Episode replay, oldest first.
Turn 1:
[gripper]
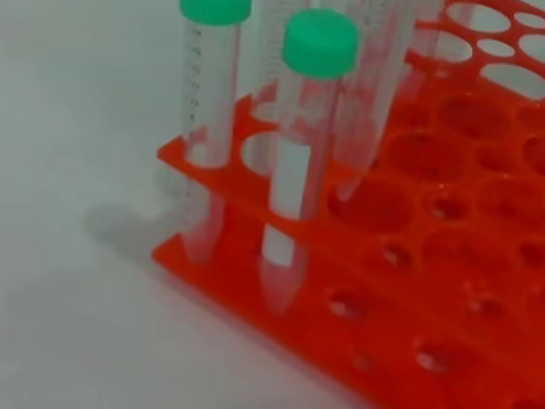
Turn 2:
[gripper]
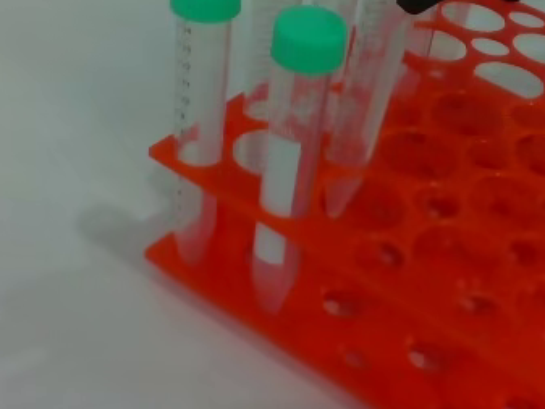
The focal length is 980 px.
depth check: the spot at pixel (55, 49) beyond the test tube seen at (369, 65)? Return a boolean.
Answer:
True
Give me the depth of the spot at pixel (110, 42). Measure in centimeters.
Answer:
~44.1 cm.
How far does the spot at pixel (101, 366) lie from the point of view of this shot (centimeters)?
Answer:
~30.0 cm.
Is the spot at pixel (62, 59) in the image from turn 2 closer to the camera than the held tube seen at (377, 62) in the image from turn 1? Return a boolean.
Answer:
False
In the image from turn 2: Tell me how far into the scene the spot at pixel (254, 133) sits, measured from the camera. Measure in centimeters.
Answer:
~31.5 cm.
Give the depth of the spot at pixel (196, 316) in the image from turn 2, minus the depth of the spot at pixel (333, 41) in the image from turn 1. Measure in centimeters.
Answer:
7.1 cm.
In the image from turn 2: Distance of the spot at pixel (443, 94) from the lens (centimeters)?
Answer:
~36.8 cm.
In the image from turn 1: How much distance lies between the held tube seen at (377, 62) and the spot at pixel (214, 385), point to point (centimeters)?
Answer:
~11.0 cm.
